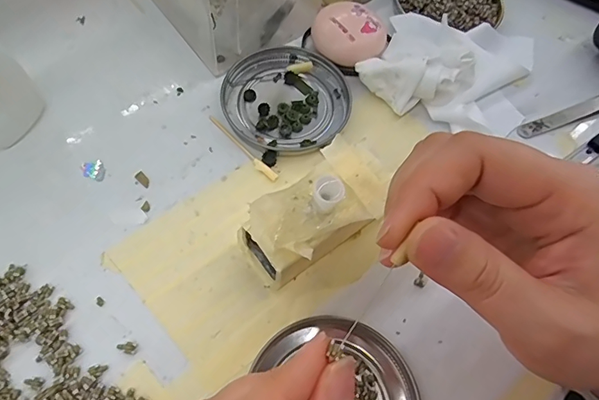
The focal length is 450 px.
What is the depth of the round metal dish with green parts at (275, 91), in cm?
28.4
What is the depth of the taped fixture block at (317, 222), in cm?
22.8
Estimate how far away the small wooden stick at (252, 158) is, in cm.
26.8
